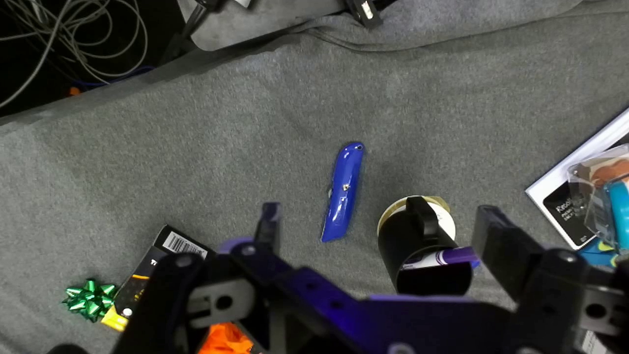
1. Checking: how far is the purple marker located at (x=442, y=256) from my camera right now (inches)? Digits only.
14.3
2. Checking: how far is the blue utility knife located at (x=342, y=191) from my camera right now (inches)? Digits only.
18.0
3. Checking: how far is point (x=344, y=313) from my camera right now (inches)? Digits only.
3.2
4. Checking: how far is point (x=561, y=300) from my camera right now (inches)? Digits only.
3.4
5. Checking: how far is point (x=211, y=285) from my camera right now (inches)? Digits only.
4.2
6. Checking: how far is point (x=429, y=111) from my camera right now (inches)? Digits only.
17.5
